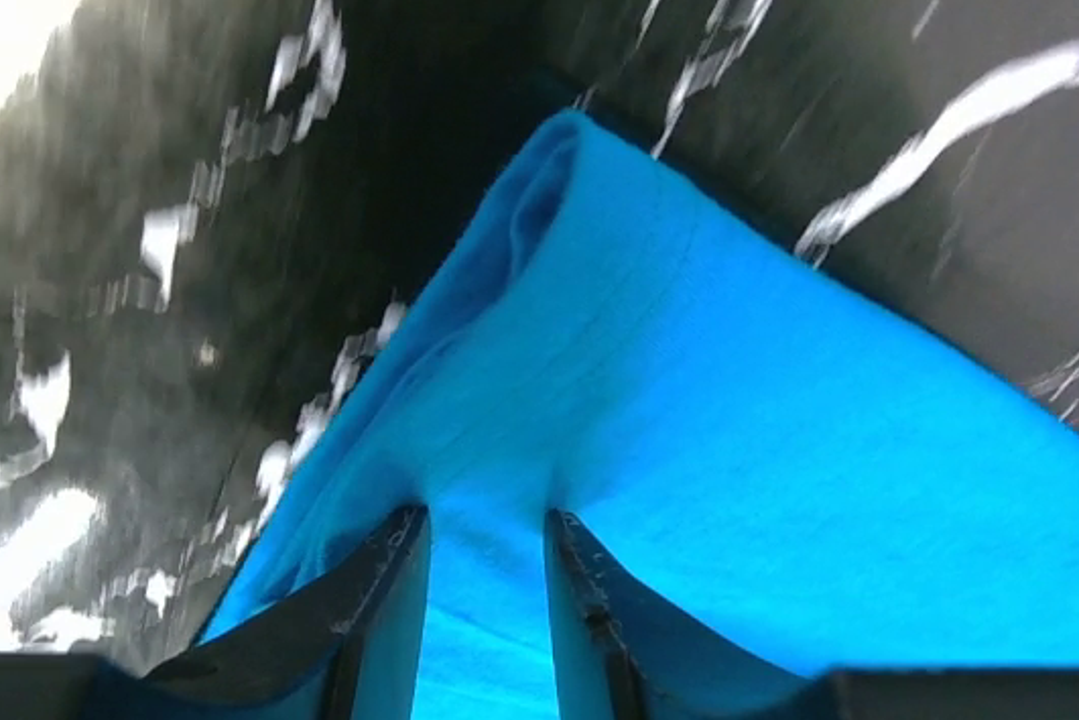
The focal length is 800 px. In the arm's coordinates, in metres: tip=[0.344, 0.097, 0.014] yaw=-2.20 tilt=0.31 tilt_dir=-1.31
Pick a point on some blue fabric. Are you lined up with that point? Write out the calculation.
Blue fabric: at (801, 466)
Spot straight below the gripper: (480, 525)
Offset right in the picture ≈ 0.064 m
Offset up in the picture ≈ 0.006 m
Picture right, in the arm's axes = (cos(yaw), sin(yaw)) = (cos(-2.20), sin(-2.20)) = (-0.589, -0.808)
Picture up, in the arm's axes = (-sin(yaw), cos(yaw)) = (0.808, -0.589)
Move = offset right × picture right + offset up × picture up = 0.064 × (-0.589, -0.808) + 0.006 × (0.808, -0.589) = (-0.033, -0.055) m
Goal = tip + move = (0.344, 0.097) + (-0.033, -0.055) = (0.311, 0.042) m
Distance to move = √((-0.033)² + (-0.055)²) = 0.064 m
Lined up (within 0.02 m)? 0.064 ≥ 0.02, so no
